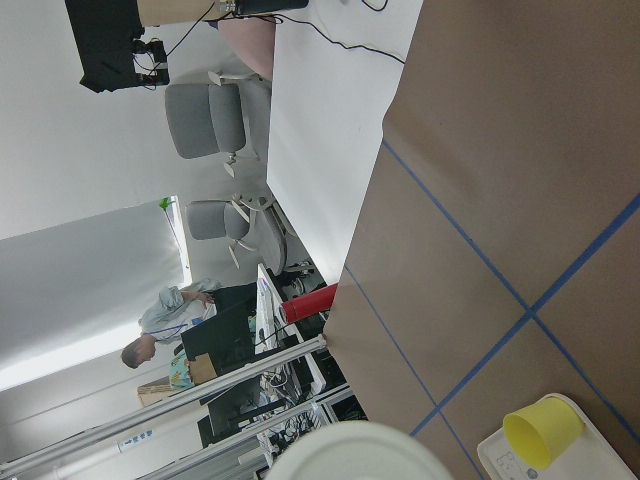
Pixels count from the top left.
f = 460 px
[request] how far away is point (552, 109) from the camera in this shot
(Unit: mm)
[reply] 536 mm
[request] how far away is point (346, 289) from the camera in this shot
(Unit: mm)
[reply] 1209 mm
[request] how far away is point (527, 428) from the camera in this shot
(Unit: mm)
[reply] 647 mm
[request] how far away is point (522, 100) from the camera in this shot
(Unit: mm)
[reply] 568 mm
[request] how far away is point (315, 309) from the camera in this shot
(Unit: mm)
[reply] 1375 mm
[request] how far away is point (612, 122) from the camera in this shot
(Unit: mm)
[reply] 479 mm
[request] How far back from the lens is point (92, 46)? (Unit: mm)
[reply] 1082 mm
